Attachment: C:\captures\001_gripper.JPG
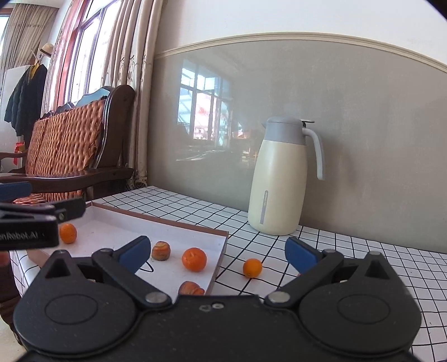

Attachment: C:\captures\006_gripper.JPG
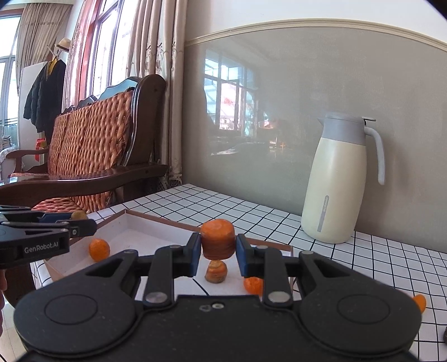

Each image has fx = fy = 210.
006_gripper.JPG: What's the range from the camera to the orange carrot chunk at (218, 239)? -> Its depth is about 13.4cm.
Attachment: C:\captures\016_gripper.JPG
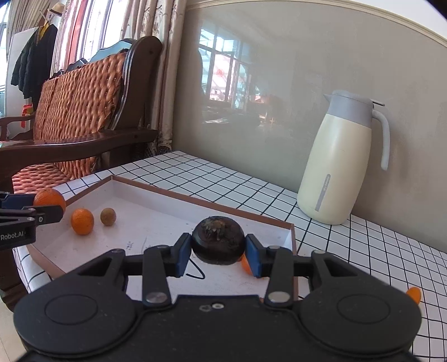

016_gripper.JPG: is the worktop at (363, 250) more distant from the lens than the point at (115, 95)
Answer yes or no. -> No.
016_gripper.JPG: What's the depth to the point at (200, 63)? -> Roughly 60.2cm.
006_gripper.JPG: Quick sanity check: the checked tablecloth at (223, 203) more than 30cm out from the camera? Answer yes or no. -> Yes.
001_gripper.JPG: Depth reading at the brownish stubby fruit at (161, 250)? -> About 33.3cm.
